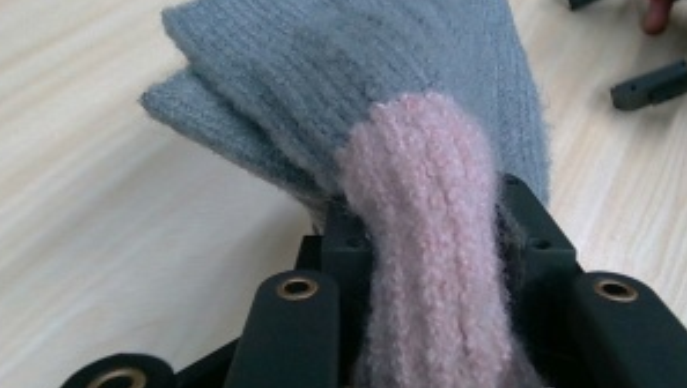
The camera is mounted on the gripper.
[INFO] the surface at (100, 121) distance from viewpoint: 230 millimeters.
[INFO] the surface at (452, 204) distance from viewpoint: 81 millimeters.
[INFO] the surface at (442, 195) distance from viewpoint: 82 millimeters.
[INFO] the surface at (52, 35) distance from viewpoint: 246 millimeters.
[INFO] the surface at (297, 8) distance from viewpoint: 115 millimeters.
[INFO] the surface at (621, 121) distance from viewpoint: 286 millimeters.
